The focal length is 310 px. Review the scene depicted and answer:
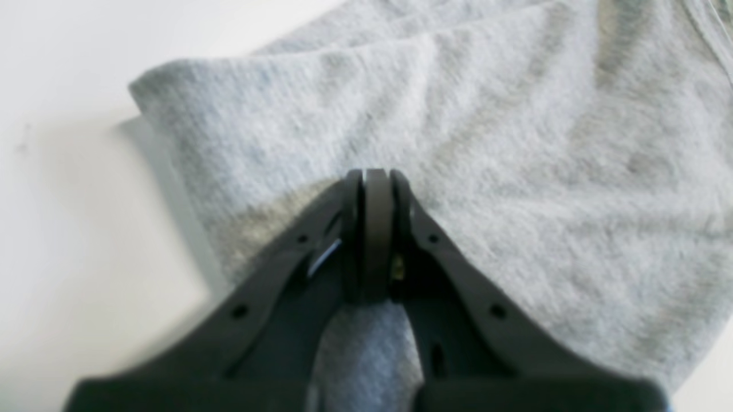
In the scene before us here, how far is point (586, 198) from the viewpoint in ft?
0.478

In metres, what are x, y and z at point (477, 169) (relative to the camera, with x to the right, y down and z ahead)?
(0.047, -0.018, 0.140)

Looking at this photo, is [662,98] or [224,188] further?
[662,98]

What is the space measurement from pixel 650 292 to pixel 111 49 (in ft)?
0.830

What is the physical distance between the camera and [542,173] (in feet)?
0.483

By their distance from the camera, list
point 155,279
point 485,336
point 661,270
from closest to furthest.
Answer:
point 485,336
point 155,279
point 661,270

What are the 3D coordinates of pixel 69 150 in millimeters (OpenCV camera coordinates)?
(-109, -21, 110)

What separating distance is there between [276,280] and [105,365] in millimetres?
83

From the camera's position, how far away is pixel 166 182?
115 millimetres

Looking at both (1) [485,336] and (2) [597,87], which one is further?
(2) [597,87]

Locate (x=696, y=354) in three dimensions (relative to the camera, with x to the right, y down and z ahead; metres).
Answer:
(0.146, 0.065, 0.136)

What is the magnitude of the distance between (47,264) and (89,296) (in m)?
0.017

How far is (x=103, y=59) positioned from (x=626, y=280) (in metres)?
0.239

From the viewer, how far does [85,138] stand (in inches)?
4.41

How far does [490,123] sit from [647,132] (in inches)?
3.55

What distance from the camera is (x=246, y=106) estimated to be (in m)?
0.119

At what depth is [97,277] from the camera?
0.106 metres

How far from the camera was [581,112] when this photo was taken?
161 millimetres

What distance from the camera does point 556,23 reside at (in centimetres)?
16.4

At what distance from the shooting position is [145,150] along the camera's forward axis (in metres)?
0.115

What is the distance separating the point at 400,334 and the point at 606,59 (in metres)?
0.186

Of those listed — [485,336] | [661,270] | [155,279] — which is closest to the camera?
[485,336]

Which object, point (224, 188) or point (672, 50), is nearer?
point (224, 188)
